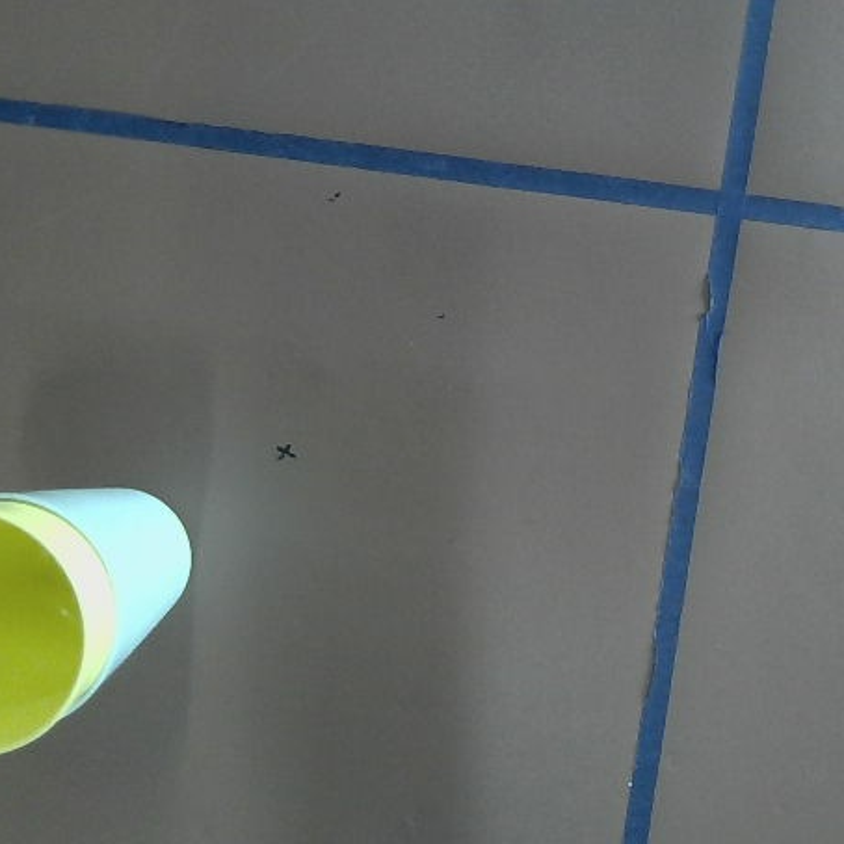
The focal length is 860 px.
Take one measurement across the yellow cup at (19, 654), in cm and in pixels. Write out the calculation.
Physical size: about 7.4 cm
Endpoints: (19, 502), (19, 746)
Size in the image = 746 - 502 = 244 px
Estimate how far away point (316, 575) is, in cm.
35.5
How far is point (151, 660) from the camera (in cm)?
35.8
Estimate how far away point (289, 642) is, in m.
0.356
